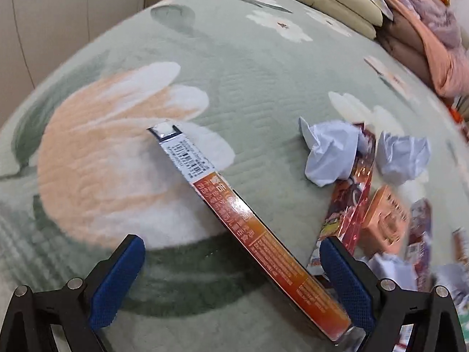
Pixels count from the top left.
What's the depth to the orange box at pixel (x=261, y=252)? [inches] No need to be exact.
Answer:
Roughly 4 in
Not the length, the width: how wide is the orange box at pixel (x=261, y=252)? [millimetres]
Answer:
Roughly 15 mm
